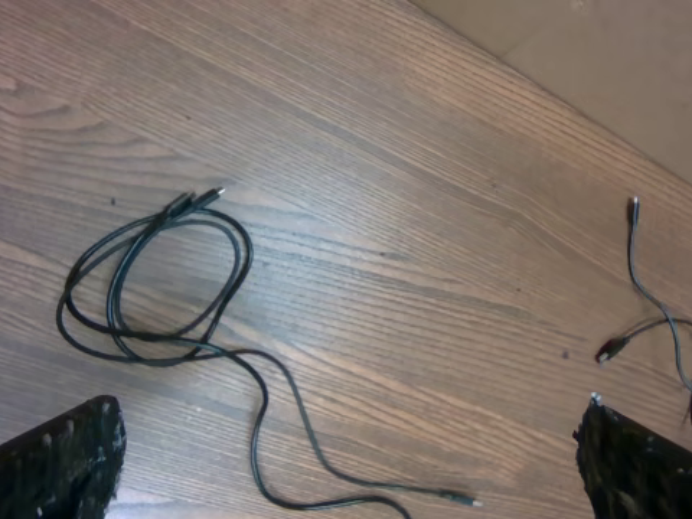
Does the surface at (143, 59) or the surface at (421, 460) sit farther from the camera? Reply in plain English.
That would be the surface at (421, 460).
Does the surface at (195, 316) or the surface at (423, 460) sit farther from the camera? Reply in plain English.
That would be the surface at (423, 460).
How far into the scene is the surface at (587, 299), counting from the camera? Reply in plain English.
About 0.565 m.
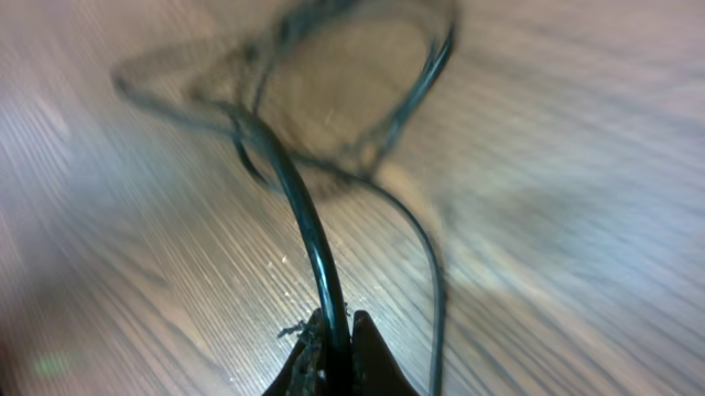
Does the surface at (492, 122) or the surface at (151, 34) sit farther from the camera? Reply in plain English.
That would be the surface at (151, 34).
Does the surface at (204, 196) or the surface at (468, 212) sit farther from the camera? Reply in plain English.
That would be the surface at (204, 196).
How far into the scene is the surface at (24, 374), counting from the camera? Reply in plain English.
About 0.281 m.
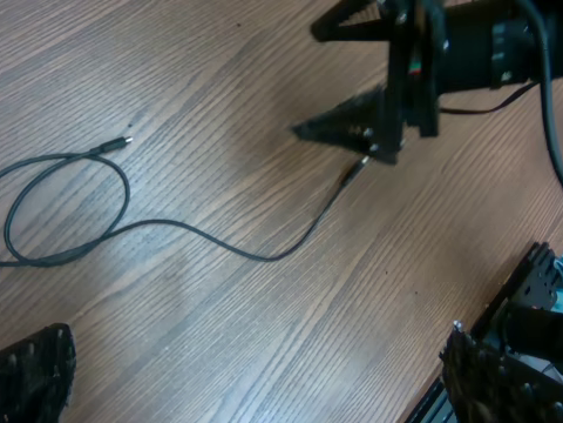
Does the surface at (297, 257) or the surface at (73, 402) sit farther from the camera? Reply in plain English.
That would be the surface at (297, 257).
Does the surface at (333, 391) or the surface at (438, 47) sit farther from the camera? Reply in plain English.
That would be the surface at (333, 391).
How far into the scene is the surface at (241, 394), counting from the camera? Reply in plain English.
About 0.404 m.
